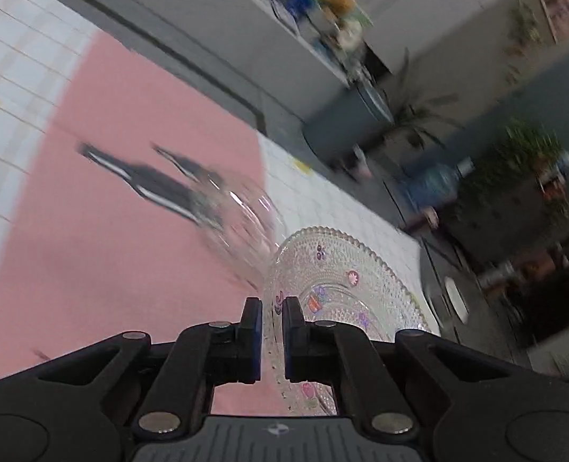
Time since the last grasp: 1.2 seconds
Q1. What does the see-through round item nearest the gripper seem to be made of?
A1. It seems to be made of clear glass or plastic.

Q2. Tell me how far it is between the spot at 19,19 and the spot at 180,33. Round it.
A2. 1.3 metres

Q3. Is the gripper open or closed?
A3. The gripper's fingers are closed together.

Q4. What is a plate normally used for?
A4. Serving or holding food

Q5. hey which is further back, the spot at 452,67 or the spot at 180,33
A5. The spot at 452,67

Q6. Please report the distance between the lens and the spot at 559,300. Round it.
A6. 3.9 metres

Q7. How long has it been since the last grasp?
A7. 1.2 seconds

